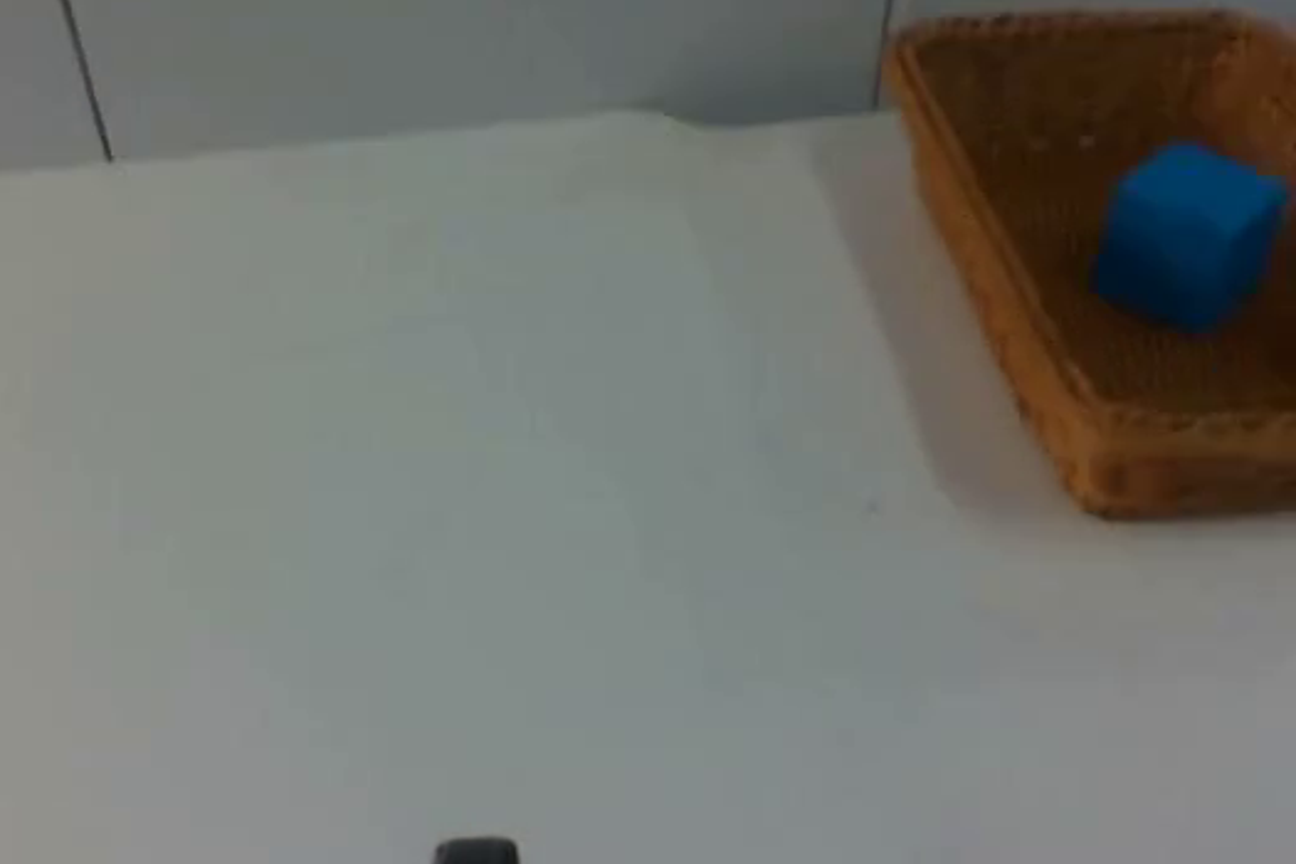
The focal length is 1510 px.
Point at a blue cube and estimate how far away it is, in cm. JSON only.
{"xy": [1191, 235], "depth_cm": 58.9}
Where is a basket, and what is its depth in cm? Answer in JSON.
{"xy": [1001, 270], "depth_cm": 57.6}
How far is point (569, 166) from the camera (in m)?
0.750
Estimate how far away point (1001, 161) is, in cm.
71.8
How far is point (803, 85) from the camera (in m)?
0.788
